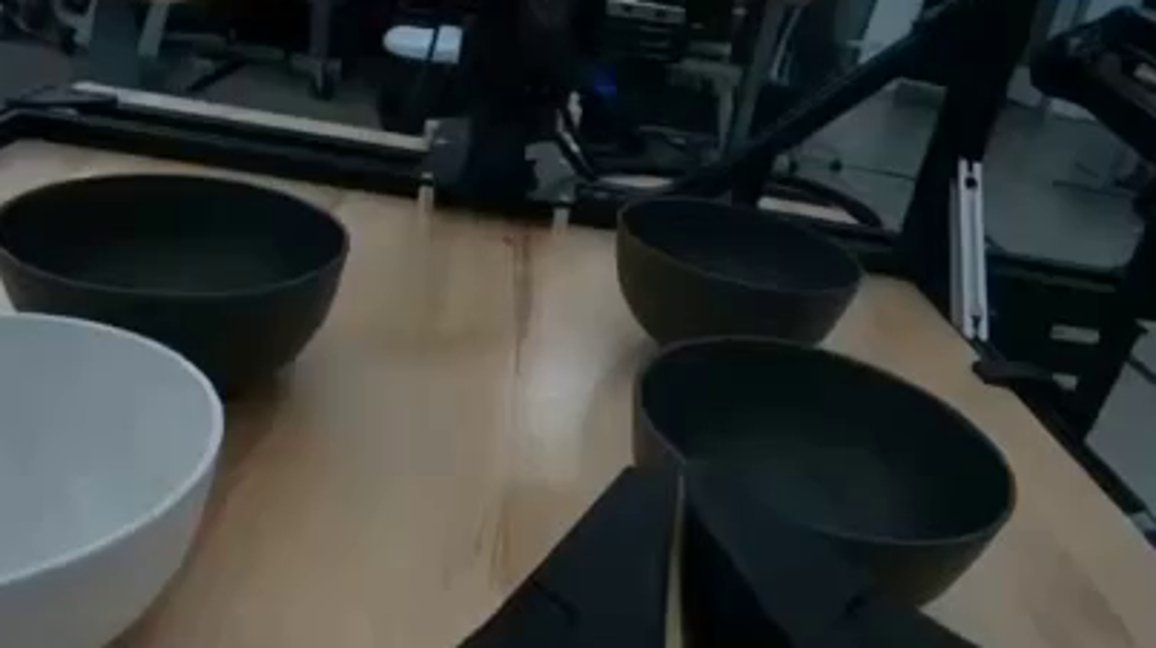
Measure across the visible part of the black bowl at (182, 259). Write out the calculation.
Real span ≈ 14.8 cm
Edge pixels: (22, 197), (324, 322)
Apparent span = √((324 − 22)² + (322 − 197)²) = 327 px
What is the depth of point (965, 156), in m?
0.739
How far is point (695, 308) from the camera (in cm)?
50.0
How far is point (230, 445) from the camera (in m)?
0.405
